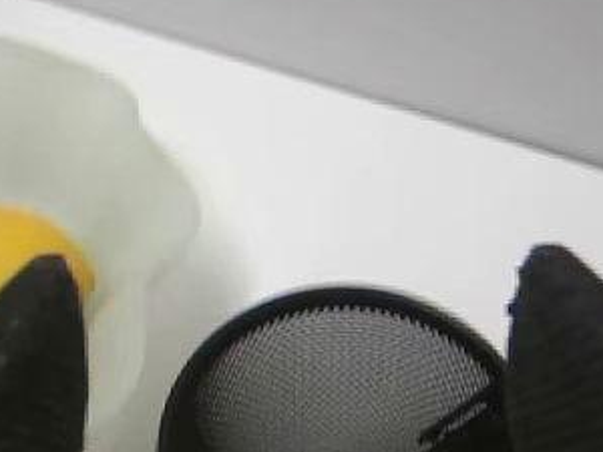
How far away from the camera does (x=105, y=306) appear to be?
296 millimetres

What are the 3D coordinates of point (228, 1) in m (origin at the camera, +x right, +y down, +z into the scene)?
(-0.031, -0.095, 0.408)

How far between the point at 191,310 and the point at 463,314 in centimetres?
9.0

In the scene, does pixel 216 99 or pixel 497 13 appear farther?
pixel 216 99

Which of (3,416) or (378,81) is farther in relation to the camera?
(378,81)

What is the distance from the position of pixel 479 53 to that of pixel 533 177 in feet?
0.180

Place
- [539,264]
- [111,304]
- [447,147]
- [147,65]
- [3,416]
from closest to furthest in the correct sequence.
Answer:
[3,416] < [539,264] < [111,304] < [447,147] < [147,65]

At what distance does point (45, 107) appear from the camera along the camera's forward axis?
0.349 metres

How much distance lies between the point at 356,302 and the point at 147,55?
0.761ft

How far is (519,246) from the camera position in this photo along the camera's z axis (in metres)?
0.342

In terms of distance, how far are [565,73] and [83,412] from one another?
288 millimetres

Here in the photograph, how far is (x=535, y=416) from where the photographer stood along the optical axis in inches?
4.42

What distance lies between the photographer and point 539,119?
389mm

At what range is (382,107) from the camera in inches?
15.64

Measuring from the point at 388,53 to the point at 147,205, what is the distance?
0.128 metres

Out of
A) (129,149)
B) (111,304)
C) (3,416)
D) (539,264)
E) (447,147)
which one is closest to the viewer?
(3,416)

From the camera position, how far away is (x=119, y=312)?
0.282 metres

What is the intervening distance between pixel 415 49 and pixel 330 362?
0.182 meters

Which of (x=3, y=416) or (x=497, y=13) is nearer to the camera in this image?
(x=3, y=416)

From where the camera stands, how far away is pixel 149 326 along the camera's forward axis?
12.97 inches

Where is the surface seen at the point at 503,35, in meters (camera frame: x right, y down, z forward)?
(0.077, -0.072, 0.367)

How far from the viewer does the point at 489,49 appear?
0.374 m

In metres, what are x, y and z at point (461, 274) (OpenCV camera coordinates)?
(0.054, 0.016, 0.338)
